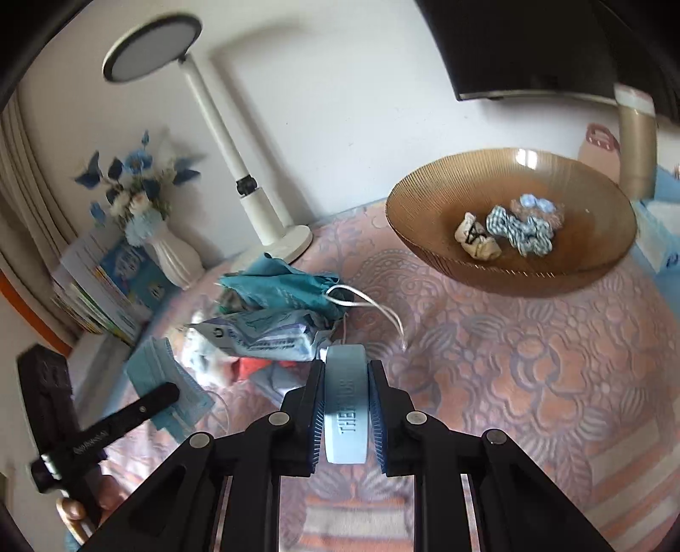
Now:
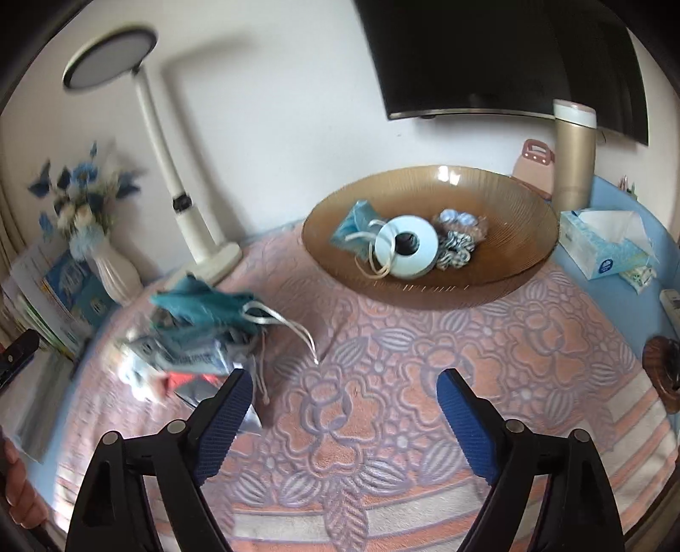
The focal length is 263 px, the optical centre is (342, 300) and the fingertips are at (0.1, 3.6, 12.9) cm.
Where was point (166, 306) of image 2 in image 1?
[236, 288]
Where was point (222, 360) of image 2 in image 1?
[307, 346]
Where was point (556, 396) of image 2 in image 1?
[631, 392]
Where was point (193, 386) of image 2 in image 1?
[268, 372]
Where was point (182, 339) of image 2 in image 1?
[258, 323]
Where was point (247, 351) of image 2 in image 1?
[330, 336]
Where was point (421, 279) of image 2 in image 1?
[508, 264]
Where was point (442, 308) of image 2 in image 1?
[527, 296]
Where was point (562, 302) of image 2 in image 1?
[637, 297]
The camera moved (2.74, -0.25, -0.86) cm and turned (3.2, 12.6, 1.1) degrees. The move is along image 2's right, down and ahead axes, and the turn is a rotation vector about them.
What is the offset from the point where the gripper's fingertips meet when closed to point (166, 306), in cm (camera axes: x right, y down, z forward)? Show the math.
In image 1: (236, 288)
Lens distortion: too large to triangulate
Depth ~ 22.4 cm
Right of the camera ~ -18.0 cm
Down from the camera ~ 0.6 cm
Offset = (right, down, depth) - fingertips = (-18.0, 0.6, 22.4) - (0.1, 3.6, 12.9) = (-18.1, -3.0, 9.5) cm
Would the fingertips close on that exact spot? no
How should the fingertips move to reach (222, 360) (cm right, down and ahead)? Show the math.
In image 1: (307, 346)
Lens distortion: too large to triangulate
Depth ~ 18.1 cm
Right of the camera ~ -9.1 cm
Down from the camera ~ 4.6 cm
Offset = (right, down, depth) - fingertips = (-9.1, 4.6, 18.1) - (0.1, 3.6, 12.9) = (-9.2, 1.0, 5.2) cm
Would the fingertips close on that exact spot? no
